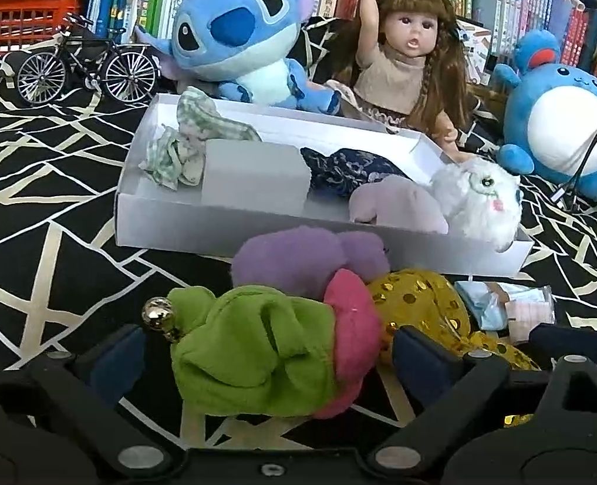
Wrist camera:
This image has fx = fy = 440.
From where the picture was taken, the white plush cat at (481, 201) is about 32.2 centimetres away.
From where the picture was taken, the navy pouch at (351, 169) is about 34.7 centimetres away.
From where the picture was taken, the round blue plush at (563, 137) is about 52.5 centimetres away.
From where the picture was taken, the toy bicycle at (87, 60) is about 45.1 centimetres away.
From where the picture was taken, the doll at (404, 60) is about 51.1 centimetres away.
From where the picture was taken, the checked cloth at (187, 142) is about 30.6 centimetres away.
